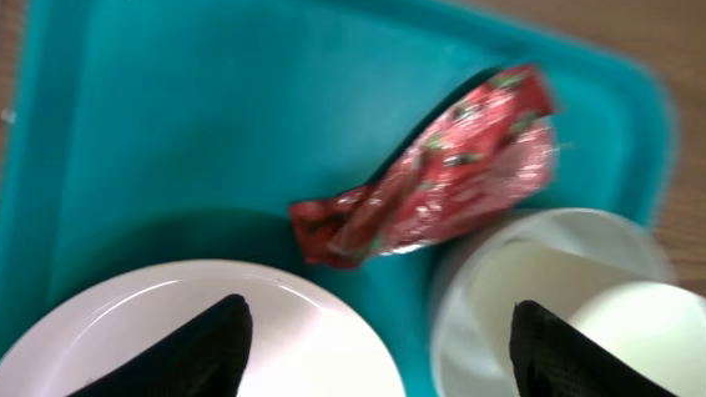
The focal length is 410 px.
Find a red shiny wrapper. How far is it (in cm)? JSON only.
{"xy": [474, 165], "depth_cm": 18.1}
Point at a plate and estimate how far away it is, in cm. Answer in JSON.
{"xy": [319, 355], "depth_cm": 20.5}
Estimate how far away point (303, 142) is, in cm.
19.4
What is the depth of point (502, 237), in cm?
17.2
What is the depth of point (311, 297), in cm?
19.5
